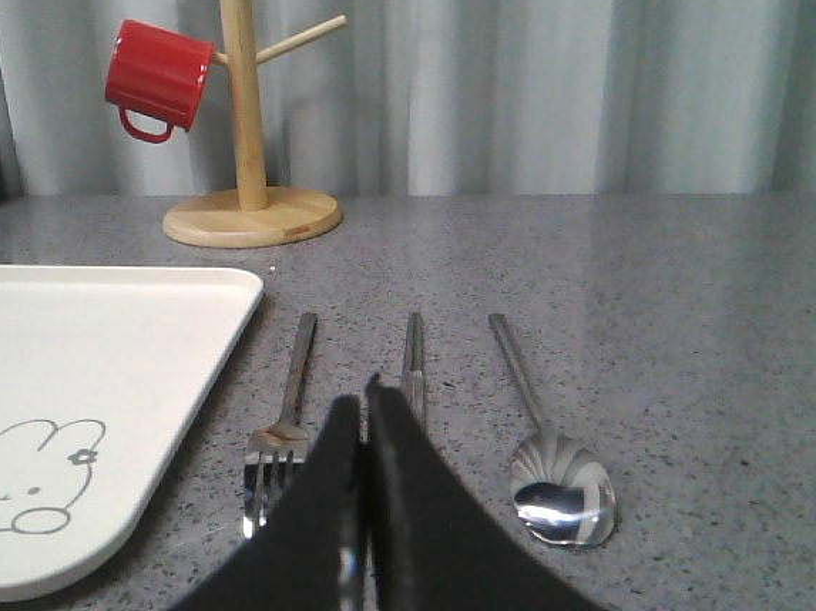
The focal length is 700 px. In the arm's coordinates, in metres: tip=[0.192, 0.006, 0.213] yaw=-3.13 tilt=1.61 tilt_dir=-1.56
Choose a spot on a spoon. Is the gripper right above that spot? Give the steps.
Spoon: at (564, 497)
Going straight down, the gripper lands: below the image
Error right in the image: about 0.067 m
Error up in the image: about 0.112 m
Image right, in the arm's axes = (cos(yaw), sin(yaw)) = (cos(-3.13), sin(-3.13)) = (-1.000, -0.012)
Image up, in the arm's axes = (-sin(yaw), cos(yaw)) = (0.012, -1.000)
Move = error right * image right + error up * image up = 0.067 * (-1.000, -0.012) + 0.112 * (0.012, -1.000) = (-0.066, -0.113) m
Goal = tip + move = (0.192, 0.006) + (-0.066, -0.113) = (0.126, -0.107) m
Distance to move = sqrt((-0.066)^2 + (-0.113)^2) = 0.131 m
Lined up (within 0.02 m)? 0.131 >= 0.02, so no
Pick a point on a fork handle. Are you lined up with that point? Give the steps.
Fork handle: at (308, 319)
Going straight down, the gripper lands: below the image
Error right in the image: about -0.036 m
Error up in the image: about 0.276 m
Image right, in the arm's axes = (cos(yaw), sin(yaw)) = (cos(-3.13), sin(-3.13)) = (-1.000, -0.012)
Image up, in the arm's axes = (-sin(yaw), cos(yaw)) = (0.012, -1.000)
Move = error right * image right + error up * image up = -0.036 * (-1.000, -0.012) + 0.276 * (0.012, -1.000) = (0.039, -0.276) m
Goal = tip + move = (0.192, 0.006) + (0.039, -0.276) = (0.231, -0.270) m
Distance to move = sqrt(0.039^2 + (-0.276)^2) = 0.279 m
Lined up (within 0.02 m)? 0.279 >= 0.02, so no
